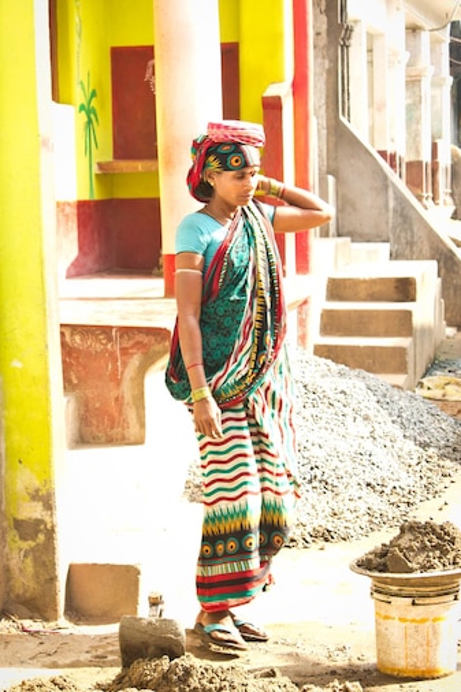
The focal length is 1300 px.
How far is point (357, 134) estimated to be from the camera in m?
14.4

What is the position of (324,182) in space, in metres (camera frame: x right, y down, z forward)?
(1.03, -1.79, 14.15)

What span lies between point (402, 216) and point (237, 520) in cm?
1031

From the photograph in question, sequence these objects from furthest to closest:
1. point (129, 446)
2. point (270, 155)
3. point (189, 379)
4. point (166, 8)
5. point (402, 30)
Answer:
1. point (402, 30)
2. point (270, 155)
3. point (166, 8)
4. point (129, 446)
5. point (189, 379)

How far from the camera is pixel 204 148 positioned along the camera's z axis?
4734mm

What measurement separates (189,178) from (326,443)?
317 centimetres

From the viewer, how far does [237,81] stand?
10.6 metres

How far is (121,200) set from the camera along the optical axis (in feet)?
35.6

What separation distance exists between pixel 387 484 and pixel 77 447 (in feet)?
6.56

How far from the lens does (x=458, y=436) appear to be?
8.80m

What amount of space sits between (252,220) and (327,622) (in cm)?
166

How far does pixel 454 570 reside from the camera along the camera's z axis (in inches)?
171

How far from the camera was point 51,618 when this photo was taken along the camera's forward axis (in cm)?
508

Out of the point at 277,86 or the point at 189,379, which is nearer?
the point at 189,379

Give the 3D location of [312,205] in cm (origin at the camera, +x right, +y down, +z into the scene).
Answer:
(32, -55, 510)

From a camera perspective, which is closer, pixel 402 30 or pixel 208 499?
pixel 208 499

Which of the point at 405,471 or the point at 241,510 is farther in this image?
the point at 405,471

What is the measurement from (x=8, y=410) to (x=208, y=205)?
1.11 metres

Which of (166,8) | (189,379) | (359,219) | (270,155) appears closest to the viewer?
(189,379)

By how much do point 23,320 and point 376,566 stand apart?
162cm

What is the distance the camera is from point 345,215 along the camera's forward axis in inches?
577

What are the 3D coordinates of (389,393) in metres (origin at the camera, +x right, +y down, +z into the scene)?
(1.11, 0.33, 9.11)

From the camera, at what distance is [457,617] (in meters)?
4.75
